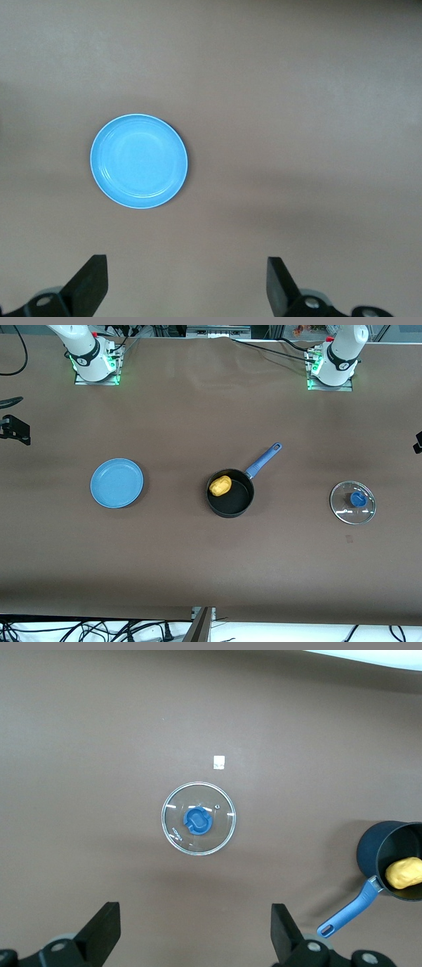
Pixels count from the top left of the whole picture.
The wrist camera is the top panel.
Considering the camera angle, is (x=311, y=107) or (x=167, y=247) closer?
(x=311, y=107)

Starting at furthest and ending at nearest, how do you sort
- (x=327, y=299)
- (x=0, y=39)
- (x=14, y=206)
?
(x=327, y=299) → (x=14, y=206) → (x=0, y=39)

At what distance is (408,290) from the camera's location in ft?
2.10

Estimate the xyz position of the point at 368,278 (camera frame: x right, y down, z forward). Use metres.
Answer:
(0.369, 0.280, 0.632)

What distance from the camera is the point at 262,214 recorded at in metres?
0.60

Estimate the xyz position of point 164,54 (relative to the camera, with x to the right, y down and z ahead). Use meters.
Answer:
(-0.092, -0.206, 0.539)

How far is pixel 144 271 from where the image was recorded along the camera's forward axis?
2.015 feet

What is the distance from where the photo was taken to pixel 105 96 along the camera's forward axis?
1.800 feet

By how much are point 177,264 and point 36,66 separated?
51.0 centimetres

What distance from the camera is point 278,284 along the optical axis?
121 mm

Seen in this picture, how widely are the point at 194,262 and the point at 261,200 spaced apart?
210 mm

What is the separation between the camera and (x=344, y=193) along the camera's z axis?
0.60 metres

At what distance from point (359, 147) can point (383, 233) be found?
208 mm

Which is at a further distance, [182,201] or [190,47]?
[182,201]

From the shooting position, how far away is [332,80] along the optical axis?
21.94 inches

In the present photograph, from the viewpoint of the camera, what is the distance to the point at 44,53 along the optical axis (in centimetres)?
53.1

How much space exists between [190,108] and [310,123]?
252mm
